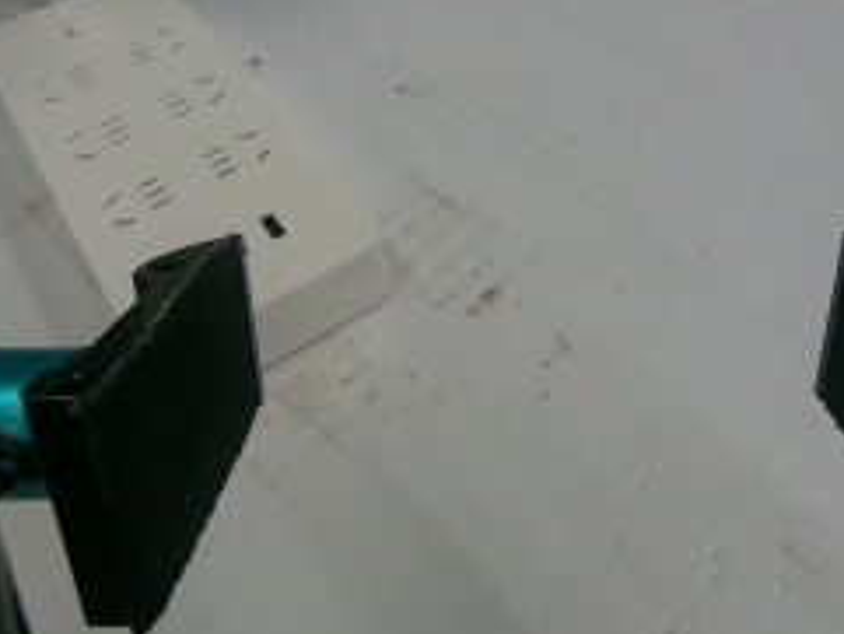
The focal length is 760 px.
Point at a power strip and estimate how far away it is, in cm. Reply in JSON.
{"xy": [173, 155], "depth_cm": 28.0}
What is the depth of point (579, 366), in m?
0.255
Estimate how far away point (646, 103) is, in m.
0.330
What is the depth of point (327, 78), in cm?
35.0
